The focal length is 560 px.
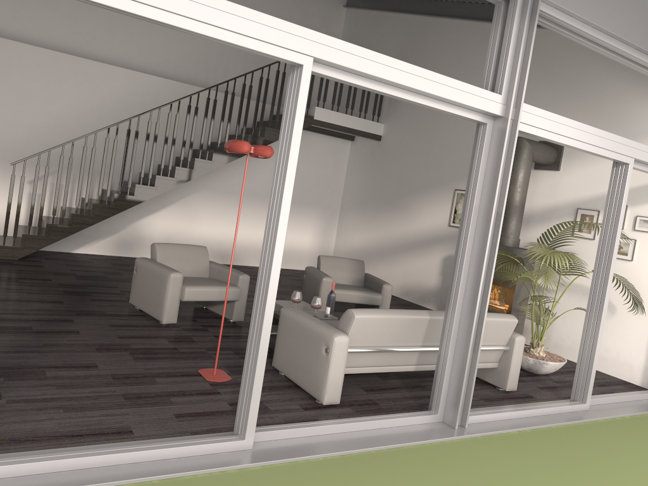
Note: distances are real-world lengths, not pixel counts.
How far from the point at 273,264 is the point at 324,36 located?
128 cm

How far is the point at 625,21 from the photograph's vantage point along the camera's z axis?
437 centimetres

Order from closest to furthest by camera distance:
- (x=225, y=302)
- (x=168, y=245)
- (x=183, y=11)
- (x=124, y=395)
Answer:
1. (x=183, y=11)
2. (x=124, y=395)
3. (x=225, y=302)
4. (x=168, y=245)

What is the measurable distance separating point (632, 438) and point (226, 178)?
741 centimetres

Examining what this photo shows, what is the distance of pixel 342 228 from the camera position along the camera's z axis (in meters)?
11.2

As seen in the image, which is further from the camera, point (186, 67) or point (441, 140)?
point (186, 67)

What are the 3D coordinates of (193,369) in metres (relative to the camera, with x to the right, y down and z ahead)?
(-1.01, 1.15, 4.36)

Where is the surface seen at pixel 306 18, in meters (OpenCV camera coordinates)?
(-0.36, -4.19, 11.56)

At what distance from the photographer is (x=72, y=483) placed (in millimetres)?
2541

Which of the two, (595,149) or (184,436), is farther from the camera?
(595,149)

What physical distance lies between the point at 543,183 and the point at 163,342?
5.18m

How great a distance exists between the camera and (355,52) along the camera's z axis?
3.18 meters

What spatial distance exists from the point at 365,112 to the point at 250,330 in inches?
298

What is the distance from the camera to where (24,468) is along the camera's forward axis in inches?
99.7

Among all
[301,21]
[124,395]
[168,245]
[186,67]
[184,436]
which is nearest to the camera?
[184,436]

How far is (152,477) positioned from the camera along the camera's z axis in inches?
106

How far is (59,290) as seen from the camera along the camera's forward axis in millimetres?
6231

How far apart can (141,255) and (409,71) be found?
713 cm

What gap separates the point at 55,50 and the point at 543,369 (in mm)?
8695

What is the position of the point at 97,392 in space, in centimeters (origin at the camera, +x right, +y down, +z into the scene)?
(-147, 111, 364)

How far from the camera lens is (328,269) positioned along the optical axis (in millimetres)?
7406

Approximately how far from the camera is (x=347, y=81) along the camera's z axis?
328cm
